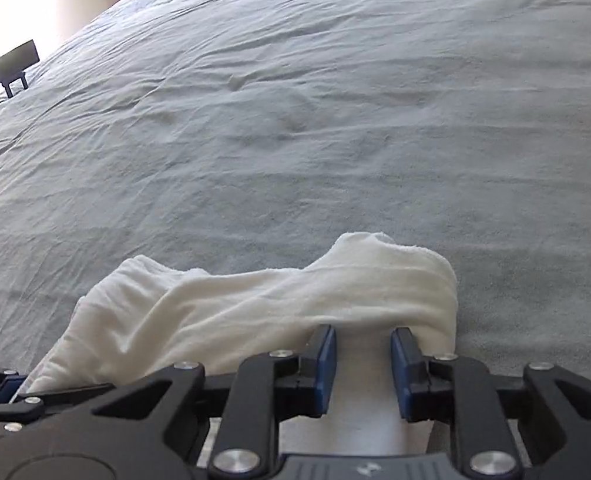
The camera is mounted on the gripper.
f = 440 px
Input: how far the surface at column 510, row 237 from the surface at column 256, row 386
Output: 170 millimeters
Input: does the surface at column 208, row 309 sit closer to the lens than the surface at column 548, row 160 does
Return a boolean.
Output: true
Input: Estimate how far the surface at column 508, row 287 lies from the surface at column 208, row 309 in the physical scene.
Output: 133 millimeters
Input: How far off is the surface at column 469, row 172 from whoever took this picture?
Output: 248 millimeters
Input: Which is the more distant of the surface at column 510, row 237 and the surface at column 256, row 386?
Output: the surface at column 510, row 237
Input: In this image, which is closer: the surface at column 508, row 287 or the surface at column 321, row 126?
Output: the surface at column 508, row 287
